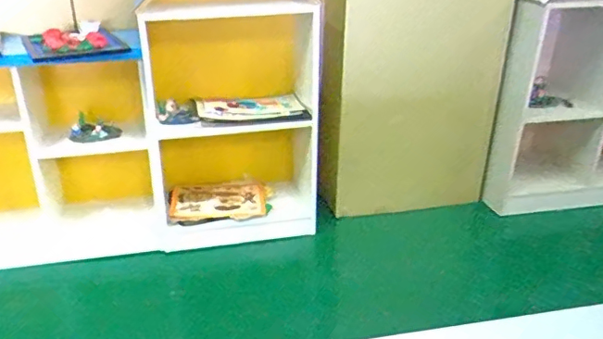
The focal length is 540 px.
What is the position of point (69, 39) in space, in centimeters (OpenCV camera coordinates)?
(-79.7, -44.7, 180.7)

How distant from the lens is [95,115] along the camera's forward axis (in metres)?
2.086

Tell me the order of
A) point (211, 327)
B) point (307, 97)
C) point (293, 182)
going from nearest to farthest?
point (211, 327)
point (307, 97)
point (293, 182)

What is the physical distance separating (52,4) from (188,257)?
1116 mm

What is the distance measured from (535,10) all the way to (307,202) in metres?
1.135

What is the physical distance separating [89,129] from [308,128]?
848 millimetres

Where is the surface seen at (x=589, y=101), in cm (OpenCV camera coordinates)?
(116.7, -27.8, 229.2)

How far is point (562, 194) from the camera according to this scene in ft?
8.403

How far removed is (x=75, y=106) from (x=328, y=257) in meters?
1.179

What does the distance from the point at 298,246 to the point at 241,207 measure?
11.10 inches

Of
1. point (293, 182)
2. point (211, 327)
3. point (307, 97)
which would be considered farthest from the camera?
point (293, 182)

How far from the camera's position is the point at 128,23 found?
6.763 feet

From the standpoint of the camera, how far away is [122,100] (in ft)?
6.692

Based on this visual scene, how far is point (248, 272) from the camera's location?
205.9 centimetres

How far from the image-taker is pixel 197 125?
202.3 centimetres

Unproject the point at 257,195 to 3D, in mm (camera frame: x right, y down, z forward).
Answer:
(-187, 110, 2253)

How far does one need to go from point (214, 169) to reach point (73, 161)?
61.1cm

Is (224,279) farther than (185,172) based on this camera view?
No

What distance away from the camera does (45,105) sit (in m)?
1.981

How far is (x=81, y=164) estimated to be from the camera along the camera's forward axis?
2.198m

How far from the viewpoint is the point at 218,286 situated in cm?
199.6

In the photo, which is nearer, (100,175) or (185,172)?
(100,175)

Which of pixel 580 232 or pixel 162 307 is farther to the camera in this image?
pixel 580 232
